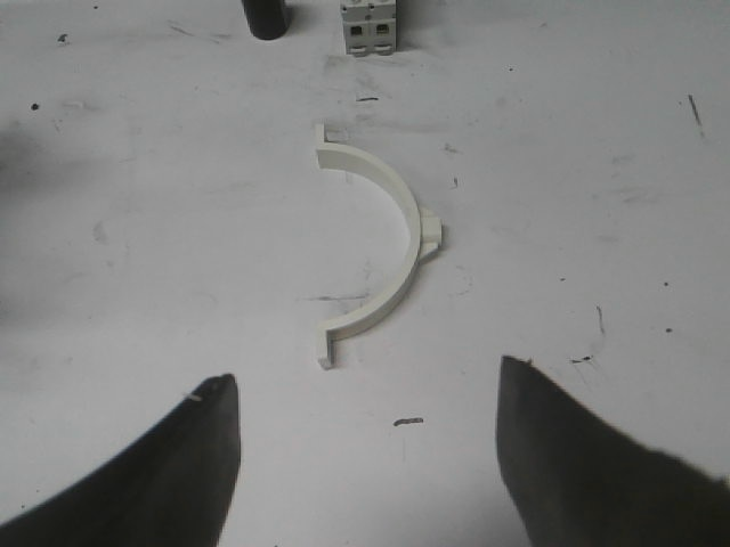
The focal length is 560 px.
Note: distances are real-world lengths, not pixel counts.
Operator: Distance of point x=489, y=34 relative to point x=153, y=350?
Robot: Approximately 30.7 centimetres.
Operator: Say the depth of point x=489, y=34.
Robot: Approximately 40.1 centimetres.
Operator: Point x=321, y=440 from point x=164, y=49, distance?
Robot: Approximately 30.2 centimetres.
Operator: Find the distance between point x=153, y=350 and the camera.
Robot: Approximately 31.7 centimetres.
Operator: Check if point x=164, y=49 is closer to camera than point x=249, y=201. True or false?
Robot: False.
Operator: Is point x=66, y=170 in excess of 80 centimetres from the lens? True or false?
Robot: False.
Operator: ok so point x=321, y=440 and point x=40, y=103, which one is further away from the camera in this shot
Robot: Point x=40, y=103.
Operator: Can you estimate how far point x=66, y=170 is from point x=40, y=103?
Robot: Approximately 6.6 centimetres.
